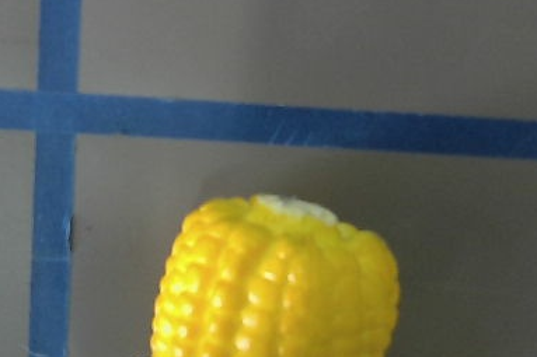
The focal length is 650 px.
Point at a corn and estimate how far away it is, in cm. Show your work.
Location: (276, 304)
Edges: (152, 345), (387, 345)
Size in the image = 387 - 152 = 235 px
Real size ≈ 4.8 cm
Distance = focal length * real size / size in the image = 650 * 4.8 / 235 = 13.3 cm
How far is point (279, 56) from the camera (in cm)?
15.7
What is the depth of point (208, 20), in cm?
15.6
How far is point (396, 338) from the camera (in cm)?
16.6
